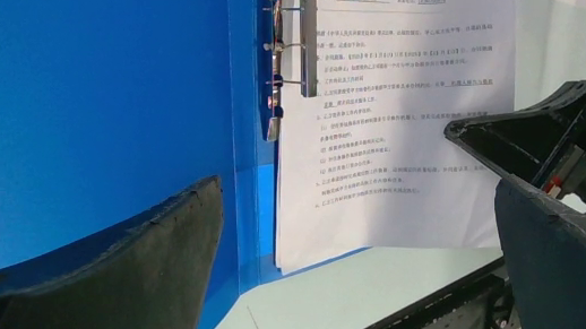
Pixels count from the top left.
- Tool tip moves 200 mm along its heading. Still short of the folder at pixel 49,44 afterwards? Write 1 for yes and 0 for no.
- 0
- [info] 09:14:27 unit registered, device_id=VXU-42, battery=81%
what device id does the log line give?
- VXU-42
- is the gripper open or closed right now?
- the gripper is open, with a wide gap between its fingers.
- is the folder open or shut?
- it's open
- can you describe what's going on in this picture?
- a blue folder with a metal clip holds some white printed pages on a pale surface. dark gripper fingers come in from the lower left and the right, and another black object reaches over the edge of the paper.
- Check: the folder at pixel 49,44 lies to the left of the end effector? Write 1 for yes and 0 for no.
- 1
